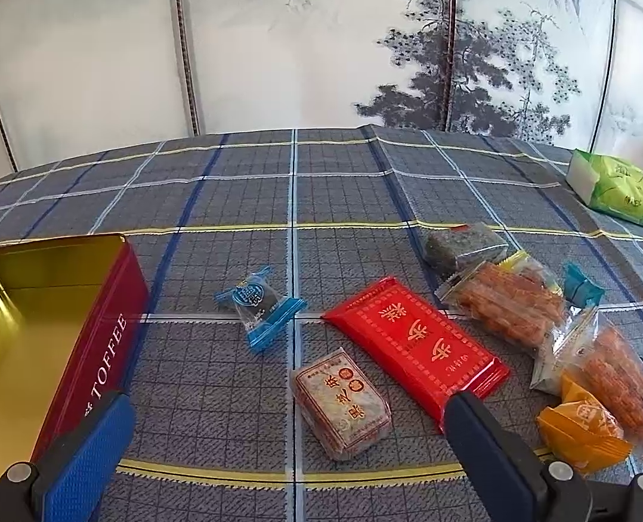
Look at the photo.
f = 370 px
est. distance the orange pack at <582, 431> to the red flat pack at <418, 344>: 0.110 metres
the painted folding screen at <233, 14> camera distance: 0.542 metres
lens-to-orange pack at <582, 431> distance: 0.133 metres
distance camera to the dark green pack at <463, 243>: 0.266 metres
depth to the brown block at <343, 413>: 0.160 metres
the blue-wrapped candy at <260, 305> observed depth: 0.223 metres
the red flat pack at <418, 344> distance to camera: 0.207 metres
